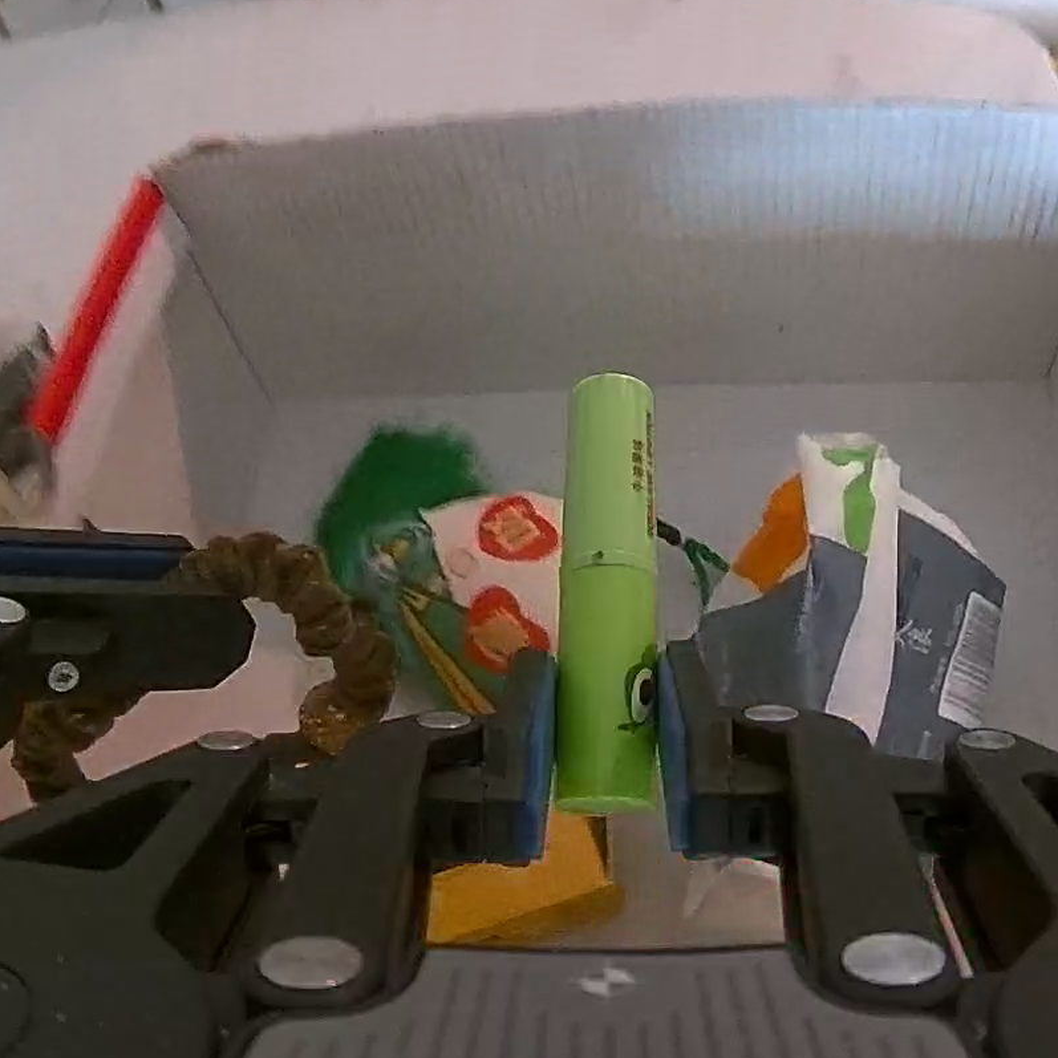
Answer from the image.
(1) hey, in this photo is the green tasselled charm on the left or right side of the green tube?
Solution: left
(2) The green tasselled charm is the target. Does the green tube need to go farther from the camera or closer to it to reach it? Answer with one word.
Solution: farther
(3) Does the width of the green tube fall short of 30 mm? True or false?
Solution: True.
